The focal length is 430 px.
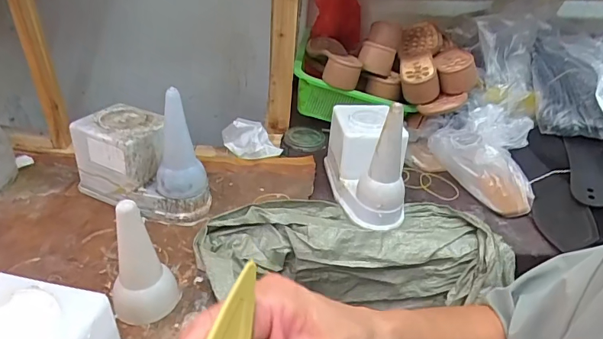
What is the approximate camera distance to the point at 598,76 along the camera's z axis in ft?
2.248

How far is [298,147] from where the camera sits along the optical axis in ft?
2.679

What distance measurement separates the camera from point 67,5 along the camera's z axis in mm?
1070

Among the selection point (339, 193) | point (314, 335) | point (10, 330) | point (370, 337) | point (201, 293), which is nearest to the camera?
point (314, 335)

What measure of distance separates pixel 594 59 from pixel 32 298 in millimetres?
858

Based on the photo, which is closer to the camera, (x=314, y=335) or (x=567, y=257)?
(x=314, y=335)

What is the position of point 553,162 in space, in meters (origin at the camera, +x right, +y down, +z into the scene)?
(0.412, -0.012, 0.706)

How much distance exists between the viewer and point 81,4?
105.8 cm

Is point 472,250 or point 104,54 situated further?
point 104,54

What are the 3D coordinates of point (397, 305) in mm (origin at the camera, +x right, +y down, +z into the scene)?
(137, 195, 616)

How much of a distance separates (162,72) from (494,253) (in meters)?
0.927

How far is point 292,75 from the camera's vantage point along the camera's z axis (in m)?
0.783

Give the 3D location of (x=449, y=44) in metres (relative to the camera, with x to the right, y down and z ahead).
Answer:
(0.281, -0.237, 0.817)

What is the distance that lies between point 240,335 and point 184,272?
346 millimetres

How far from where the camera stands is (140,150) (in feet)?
1.965

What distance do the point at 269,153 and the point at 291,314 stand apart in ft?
1.864

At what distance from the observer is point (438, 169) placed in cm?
75.8

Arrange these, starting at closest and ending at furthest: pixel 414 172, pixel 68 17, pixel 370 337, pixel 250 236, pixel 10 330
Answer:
pixel 370 337 → pixel 10 330 → pixel 250 236 → pixel 414 172 → pixel 68 17

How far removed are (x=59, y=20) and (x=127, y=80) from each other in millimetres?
212

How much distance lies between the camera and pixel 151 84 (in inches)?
47.06

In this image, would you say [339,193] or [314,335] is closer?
[314,335]

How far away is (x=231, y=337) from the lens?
0.208 metres

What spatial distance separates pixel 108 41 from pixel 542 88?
1.019 metres
